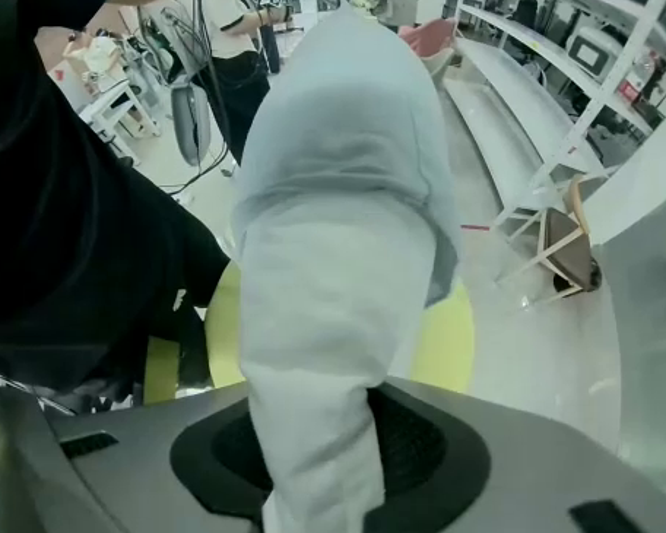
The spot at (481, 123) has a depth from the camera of 155 cm.
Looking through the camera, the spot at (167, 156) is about 189 cm away.
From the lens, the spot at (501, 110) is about 163 cm away.
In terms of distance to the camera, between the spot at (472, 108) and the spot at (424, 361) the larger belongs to the spot at (472, 108).
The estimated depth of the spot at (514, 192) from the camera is 125 cm.
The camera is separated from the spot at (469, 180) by 151 cm.
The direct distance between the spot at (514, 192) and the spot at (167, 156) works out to 319 cm.
